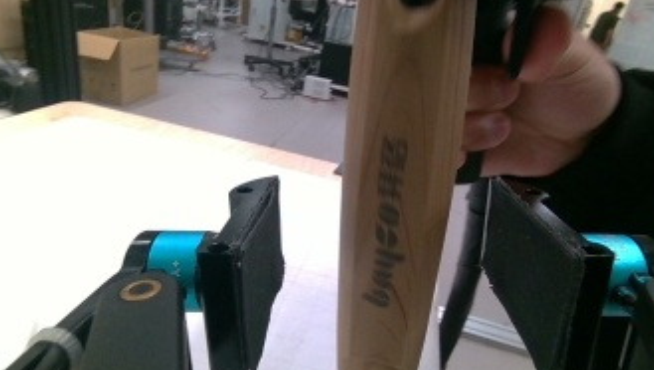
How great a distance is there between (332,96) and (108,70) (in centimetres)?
166.6

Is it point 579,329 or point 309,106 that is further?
point 309,106

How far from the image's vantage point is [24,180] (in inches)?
17.01

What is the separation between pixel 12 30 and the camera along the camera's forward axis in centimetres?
275.9

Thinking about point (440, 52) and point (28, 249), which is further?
point (28, 249)

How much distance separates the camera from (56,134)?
1.764ft

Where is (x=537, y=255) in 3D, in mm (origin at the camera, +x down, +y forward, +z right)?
(12, 75, 37)

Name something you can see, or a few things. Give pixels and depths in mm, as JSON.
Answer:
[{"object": "wooden handle", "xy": [402, 162], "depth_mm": 88}]

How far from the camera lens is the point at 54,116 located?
1.936 ft

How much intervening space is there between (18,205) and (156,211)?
11.4 centimetres

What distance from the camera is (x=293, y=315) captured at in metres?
0.322

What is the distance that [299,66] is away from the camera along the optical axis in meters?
3.777

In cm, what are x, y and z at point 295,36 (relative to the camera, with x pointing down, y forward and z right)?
(-133.9, 393.0, -28.1)

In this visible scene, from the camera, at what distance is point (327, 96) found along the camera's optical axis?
11.041ft

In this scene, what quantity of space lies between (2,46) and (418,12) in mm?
3398

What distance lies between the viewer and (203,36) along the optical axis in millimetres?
4212

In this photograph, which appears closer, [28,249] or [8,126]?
[28,249]

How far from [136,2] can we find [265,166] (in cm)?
341.6
